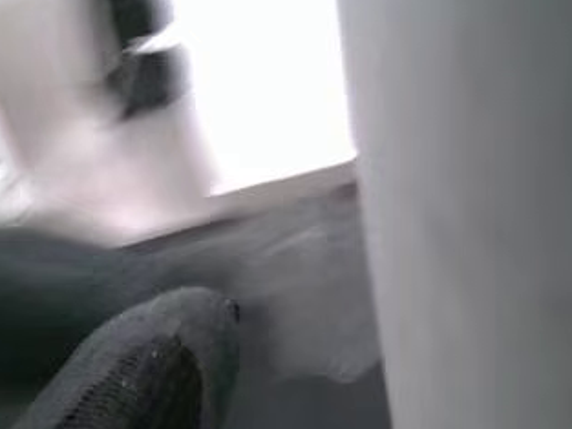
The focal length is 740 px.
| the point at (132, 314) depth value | 3.6 in |
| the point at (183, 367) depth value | 3.2 in |
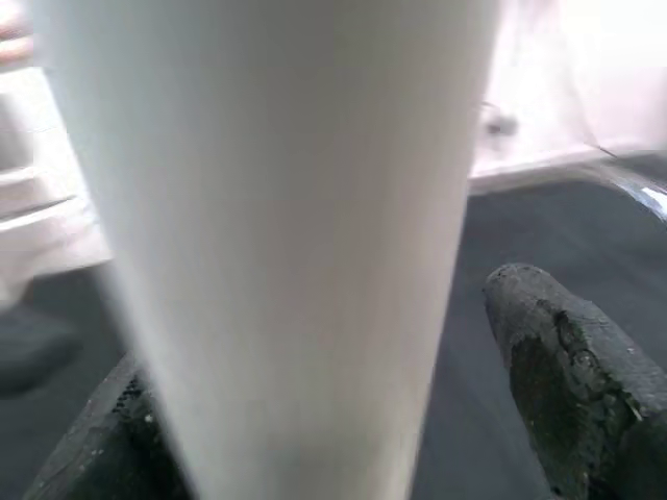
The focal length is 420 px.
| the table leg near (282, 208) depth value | 1.7 in |
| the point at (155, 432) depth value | 2.5 in |
